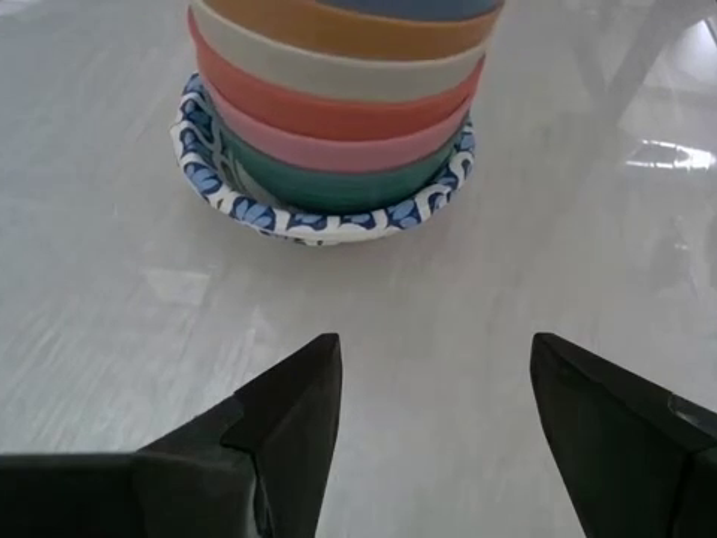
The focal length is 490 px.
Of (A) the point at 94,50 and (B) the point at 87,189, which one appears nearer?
(B) the point at 87,189

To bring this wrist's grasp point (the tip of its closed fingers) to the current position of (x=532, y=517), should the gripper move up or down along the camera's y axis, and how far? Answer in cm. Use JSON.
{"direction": "down", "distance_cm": 9.8}

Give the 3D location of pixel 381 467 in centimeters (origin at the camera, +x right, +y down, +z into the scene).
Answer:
(1.1, 9.6, 23.4)

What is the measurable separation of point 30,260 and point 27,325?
1.72 inches

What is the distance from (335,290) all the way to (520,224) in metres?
0.136

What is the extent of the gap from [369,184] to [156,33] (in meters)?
0.288

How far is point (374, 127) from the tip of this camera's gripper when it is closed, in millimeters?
147

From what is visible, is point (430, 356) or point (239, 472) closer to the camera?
point (239, 472)

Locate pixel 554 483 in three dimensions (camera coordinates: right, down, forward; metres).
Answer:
(0.097, 0.106, 0.230)

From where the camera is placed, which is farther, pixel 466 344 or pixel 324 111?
pixel 466 344

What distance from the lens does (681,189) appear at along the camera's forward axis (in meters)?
0.350

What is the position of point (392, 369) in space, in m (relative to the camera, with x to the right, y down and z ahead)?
(0.019, 0.055, 0.263)

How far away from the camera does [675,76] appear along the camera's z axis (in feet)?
1.423

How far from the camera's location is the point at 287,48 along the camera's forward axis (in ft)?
0.639

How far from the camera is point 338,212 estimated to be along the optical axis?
0.274m

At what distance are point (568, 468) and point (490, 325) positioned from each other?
19.9 cm

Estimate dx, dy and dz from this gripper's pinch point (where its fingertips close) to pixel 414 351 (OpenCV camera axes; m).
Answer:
(0.014, 0.027, 0.161)

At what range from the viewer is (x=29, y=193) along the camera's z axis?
31.9 cm

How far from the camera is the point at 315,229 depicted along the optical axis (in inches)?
9.89

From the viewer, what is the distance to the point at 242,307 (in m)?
0.281

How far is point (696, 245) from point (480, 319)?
17.4cm

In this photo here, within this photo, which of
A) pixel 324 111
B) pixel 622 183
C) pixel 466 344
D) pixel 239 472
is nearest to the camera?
pixel 239 472

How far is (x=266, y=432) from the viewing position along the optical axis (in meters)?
0.065

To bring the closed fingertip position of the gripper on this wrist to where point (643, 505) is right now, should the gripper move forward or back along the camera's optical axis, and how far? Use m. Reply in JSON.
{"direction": "back", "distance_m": 0.045}

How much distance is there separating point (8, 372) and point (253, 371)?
0.121 metres

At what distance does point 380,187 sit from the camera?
0.259 metres

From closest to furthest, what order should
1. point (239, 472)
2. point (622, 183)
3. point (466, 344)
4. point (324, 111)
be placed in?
point (239, 472) < point (324, 111) < point (466, 344) < point (622, 183)
